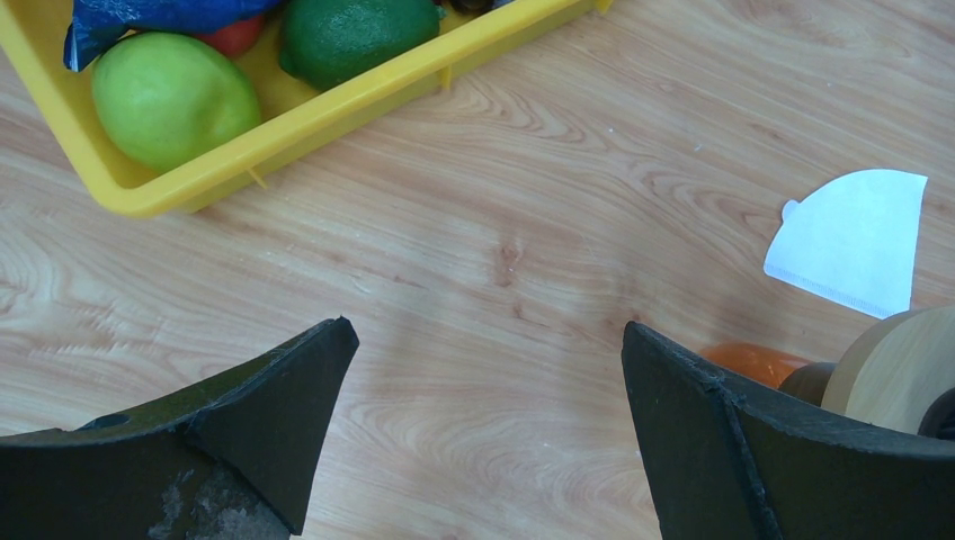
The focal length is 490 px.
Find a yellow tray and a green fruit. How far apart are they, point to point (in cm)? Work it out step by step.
Yellow tray: at (310, 118), depth ≈ 23.6 cm
Green fruit: at (173, 95), depth ≈ 21.8 cm
Offset in the image plane ≈ 5.6 cm
Depth offset = 23.6 − 21.8 = 1.8 cm
Straight-line distance = √(offset in the image plane² + depth offset²) = √(5.6² + 1.8²) = 5.9 cm
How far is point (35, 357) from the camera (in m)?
0.26
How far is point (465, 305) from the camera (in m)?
0.30
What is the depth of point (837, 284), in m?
0.34
